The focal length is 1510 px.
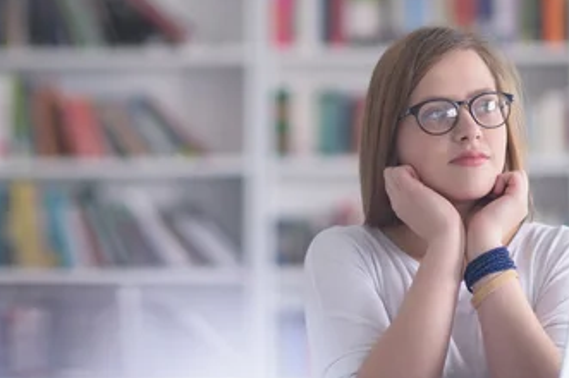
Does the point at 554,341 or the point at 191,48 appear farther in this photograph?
the point at 191,48

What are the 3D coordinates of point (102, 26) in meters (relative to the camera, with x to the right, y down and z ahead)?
(-0.63, -0.56, 5.17)

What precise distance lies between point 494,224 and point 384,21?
3.65m

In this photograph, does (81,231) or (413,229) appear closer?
(413,229)

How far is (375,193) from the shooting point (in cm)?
172

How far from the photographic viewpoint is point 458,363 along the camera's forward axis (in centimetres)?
164

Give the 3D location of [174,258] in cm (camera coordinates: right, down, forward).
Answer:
(-37, 24, 508)

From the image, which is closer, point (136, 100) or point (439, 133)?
point (439, 133)

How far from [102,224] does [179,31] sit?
0.71 meters

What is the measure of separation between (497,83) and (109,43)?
3617 mm

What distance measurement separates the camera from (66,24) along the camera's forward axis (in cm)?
516

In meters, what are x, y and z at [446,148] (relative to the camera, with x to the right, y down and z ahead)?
(0.17, -0.04, 1.61)

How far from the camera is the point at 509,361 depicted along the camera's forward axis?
1.47m

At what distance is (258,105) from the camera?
506 centimetres

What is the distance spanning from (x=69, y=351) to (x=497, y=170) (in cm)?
349

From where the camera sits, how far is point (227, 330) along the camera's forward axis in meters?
5.07

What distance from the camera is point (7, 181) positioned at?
530 centimetres

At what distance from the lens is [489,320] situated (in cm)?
148

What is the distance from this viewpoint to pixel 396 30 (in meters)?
5.12

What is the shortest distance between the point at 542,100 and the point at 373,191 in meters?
3.48

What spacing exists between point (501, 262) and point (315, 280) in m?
0.25
